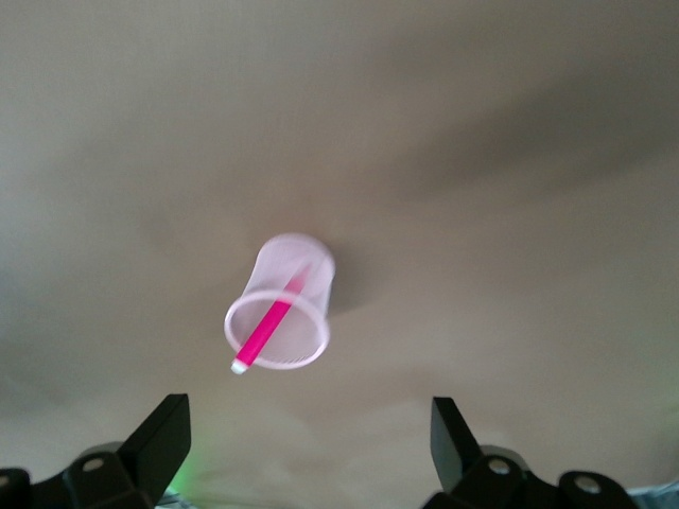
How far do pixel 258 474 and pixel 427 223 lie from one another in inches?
20.71

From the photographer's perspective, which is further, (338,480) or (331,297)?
(338,480)

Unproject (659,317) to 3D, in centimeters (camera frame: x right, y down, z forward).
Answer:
(33.1, 6.4, 42.4)

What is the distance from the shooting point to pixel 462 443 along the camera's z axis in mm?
116

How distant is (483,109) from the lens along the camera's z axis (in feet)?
1.05

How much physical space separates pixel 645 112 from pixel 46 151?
0.50 m

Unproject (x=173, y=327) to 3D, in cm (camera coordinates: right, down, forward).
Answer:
(-20.0, 8.4, 48.4)

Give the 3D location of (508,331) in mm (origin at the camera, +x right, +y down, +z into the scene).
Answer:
(183, 83, 451)

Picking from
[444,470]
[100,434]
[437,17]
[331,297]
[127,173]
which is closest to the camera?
[444,470]

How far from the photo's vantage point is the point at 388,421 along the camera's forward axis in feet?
1.83

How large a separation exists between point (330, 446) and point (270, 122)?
47.6cm

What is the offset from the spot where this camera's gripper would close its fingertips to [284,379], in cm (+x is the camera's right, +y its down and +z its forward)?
(-6.2, 9.7, 35.8)

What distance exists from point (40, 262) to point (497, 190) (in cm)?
47.6

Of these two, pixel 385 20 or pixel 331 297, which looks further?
pixel 331 297

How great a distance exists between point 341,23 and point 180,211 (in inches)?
8.70

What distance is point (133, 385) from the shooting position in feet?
1.82

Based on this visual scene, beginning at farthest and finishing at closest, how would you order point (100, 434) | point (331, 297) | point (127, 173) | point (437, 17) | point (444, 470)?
point (100, 434), point (331, 297), point (127, 173), point (437, 17), point (444, 470)

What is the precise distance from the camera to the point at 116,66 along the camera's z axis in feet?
1.05

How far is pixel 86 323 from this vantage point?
1.617 feet

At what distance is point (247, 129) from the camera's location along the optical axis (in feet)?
1.13

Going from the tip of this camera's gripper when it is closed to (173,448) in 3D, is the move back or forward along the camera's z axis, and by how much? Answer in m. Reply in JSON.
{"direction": "back", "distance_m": 0.029}

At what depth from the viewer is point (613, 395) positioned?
496mm

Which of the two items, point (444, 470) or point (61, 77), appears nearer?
point (444, 470)

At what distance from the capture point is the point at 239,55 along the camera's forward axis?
0.31m

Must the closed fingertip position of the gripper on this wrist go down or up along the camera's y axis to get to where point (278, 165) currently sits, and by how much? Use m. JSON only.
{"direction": "up", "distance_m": 0.139}

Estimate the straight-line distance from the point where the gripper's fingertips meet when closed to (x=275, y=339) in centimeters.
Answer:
22.8

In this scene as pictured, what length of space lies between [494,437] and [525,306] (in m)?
0.24
